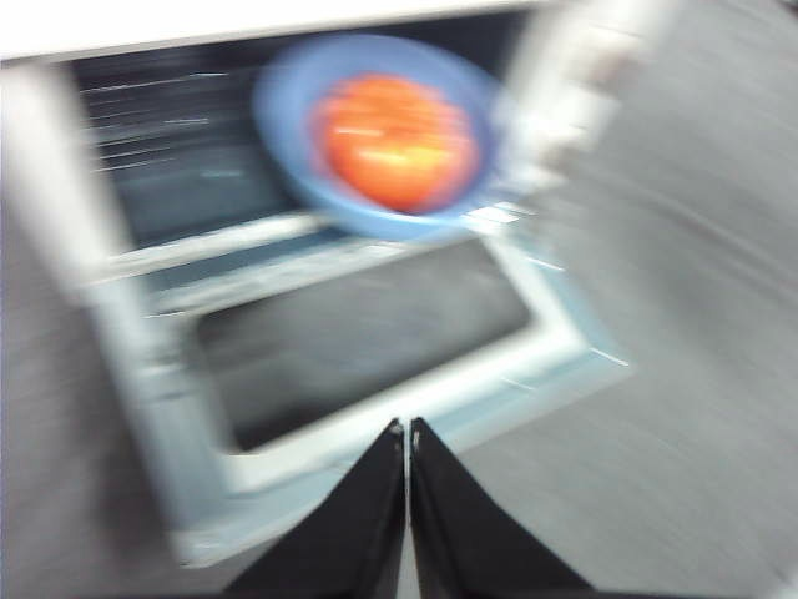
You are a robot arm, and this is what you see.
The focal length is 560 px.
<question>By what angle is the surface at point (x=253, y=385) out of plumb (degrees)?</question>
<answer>89 degrees</answer>
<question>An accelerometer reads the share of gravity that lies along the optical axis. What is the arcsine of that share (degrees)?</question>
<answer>57 degrees</answer>
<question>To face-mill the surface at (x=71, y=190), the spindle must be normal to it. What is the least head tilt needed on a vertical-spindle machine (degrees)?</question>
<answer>89 degrees</answer>
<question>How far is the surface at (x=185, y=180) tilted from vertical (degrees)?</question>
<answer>43 degrees</answer>
